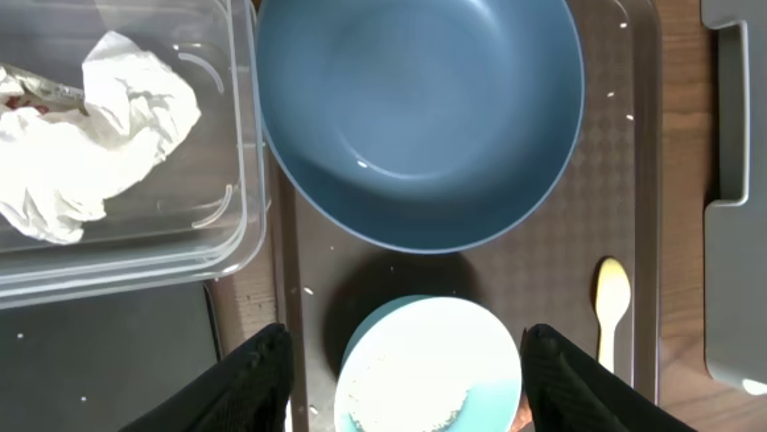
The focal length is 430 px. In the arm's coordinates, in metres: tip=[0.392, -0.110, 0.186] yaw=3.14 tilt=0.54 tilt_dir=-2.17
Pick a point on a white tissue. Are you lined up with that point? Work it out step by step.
White tissue: at (64, 159)
Where the gripper would land: (309, 240)
Error right in the image ≈ -0.111 m
Error up in the image ≈ 0.046 m
Image right, in the arm's axes = (cos(yaw), sin(yaw)) = (cos(3.14), sin(3.14)) = (-1.000, 0.002)
Image up, in the arm's axes = (-sin(yaw), cos(yaw)) = (-0.002, -1.000)
Move = error right × image right + error up × image up = -0.111 × (-1.000, 0.002) + 0.046 × (-0.002, -1.000) = (0.111, -0.046) m
Goal = tip + move = (0.392, -0.110) + (0.111, -0.046) = (0.503, -0.156) m
Length of the move = √(0.111² + (-0.046)²) = 0.120 m
Lined up (within 0.02 m)? 0.120 ≥ 0.02, so no
